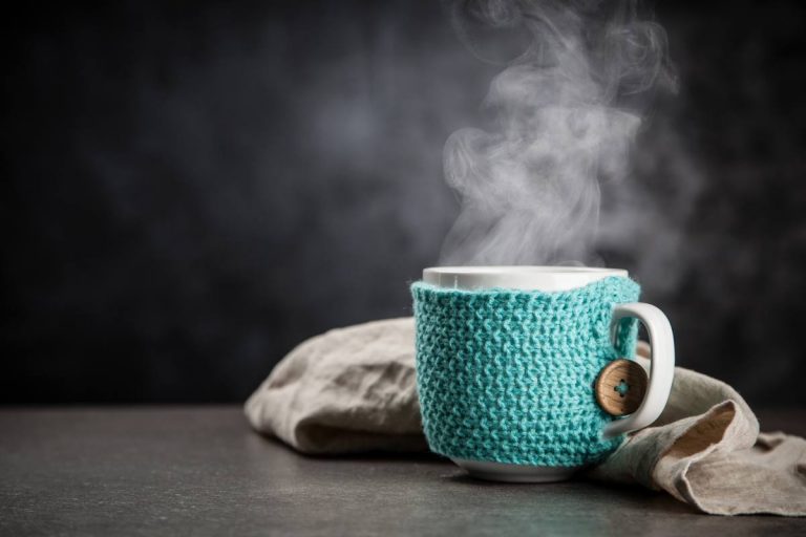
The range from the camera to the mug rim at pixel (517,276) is 702 millimetres.
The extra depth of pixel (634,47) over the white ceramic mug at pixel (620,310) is 228 millimetres.
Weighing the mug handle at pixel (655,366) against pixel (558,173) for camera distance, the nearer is the mug handle at pixel (655,366).
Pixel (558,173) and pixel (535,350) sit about 176 millimetres from each other.
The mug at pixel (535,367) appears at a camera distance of 700 millimetres.
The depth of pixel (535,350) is 701 millimetres.
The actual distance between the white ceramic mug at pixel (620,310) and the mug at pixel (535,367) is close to 47 millimetres.
